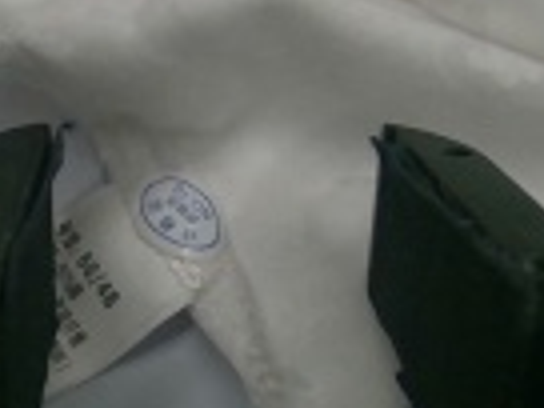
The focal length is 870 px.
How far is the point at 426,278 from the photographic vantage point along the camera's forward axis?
0.275 ft

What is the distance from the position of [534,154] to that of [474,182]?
0.024m

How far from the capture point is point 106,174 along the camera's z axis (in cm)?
9.6

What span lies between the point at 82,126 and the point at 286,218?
25 millimetres

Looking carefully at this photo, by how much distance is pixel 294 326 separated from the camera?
0.302 ft

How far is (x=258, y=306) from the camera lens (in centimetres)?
9.2

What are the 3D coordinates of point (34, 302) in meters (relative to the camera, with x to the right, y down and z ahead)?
(-0.022, 0.009, 0.078)

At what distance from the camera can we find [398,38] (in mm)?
105

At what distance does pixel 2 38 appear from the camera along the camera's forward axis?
0.319 ft

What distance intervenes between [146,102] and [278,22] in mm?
18

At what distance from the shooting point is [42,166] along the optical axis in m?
0.087

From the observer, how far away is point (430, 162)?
89 mm

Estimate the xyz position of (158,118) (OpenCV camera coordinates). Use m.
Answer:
(-0.013, -0.010, 0.099)

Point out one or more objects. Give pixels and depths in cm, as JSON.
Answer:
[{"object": "small white label", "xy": [126, 270], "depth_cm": 9.0}, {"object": "cuff", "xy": [278, 330], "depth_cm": 9.1}]

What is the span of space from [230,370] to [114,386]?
1.2cm
